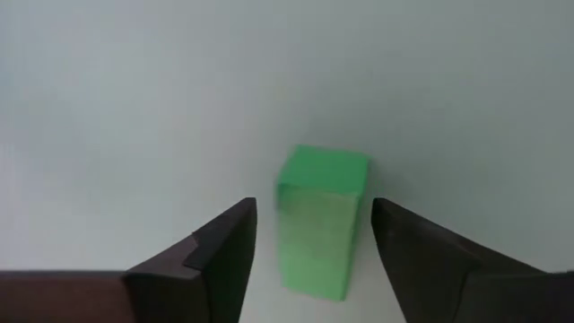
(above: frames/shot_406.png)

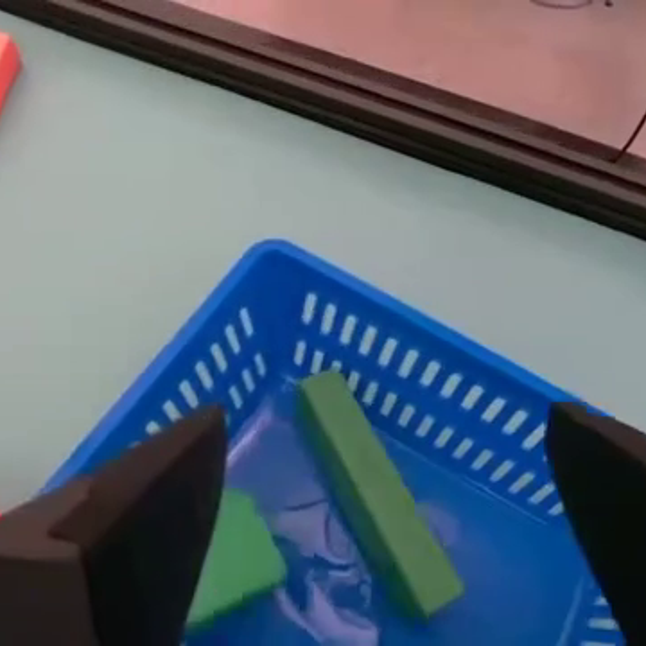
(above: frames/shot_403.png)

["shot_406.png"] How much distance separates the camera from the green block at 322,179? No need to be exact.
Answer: About 10 cm
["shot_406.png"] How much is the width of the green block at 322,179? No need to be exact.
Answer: About 3 cm
